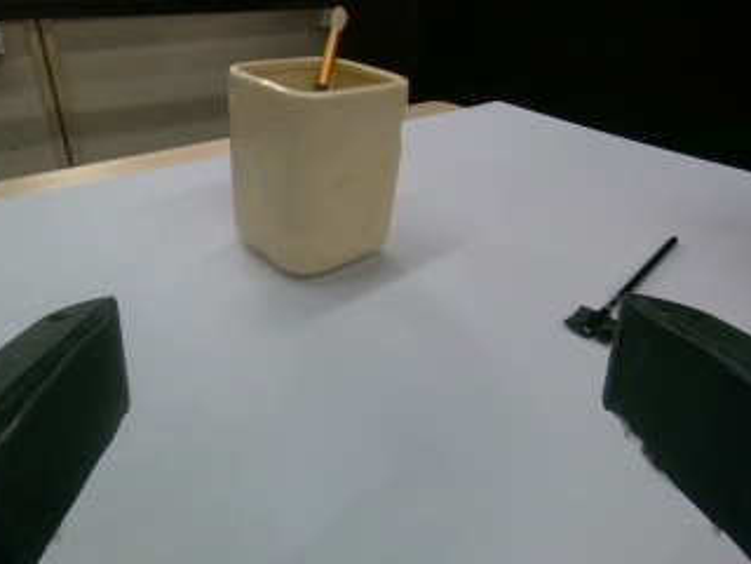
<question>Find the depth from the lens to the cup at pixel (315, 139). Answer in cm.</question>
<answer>25.2 cm, roughly.</answer>
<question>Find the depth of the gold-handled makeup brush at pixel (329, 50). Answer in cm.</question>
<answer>31.2 cm, roughly.</answer>
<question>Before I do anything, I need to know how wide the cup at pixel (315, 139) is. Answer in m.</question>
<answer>Somewhere near 0.096 m.</answer>
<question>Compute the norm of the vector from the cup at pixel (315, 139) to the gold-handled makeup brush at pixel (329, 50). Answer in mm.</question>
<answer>roughly 94 mm</answer>
